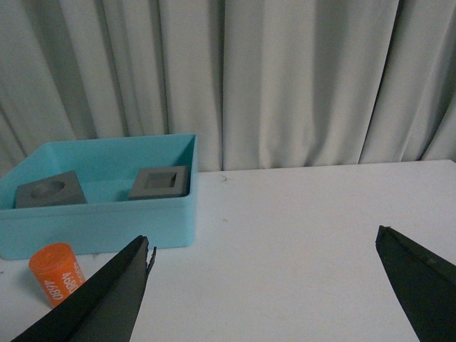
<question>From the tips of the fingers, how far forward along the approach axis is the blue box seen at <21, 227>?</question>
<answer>23.5 centimeters.</answer>
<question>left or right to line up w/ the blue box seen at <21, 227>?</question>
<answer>Left.</answer>
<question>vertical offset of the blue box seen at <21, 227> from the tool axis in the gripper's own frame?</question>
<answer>Down by 20.0 centimeters.</answer>
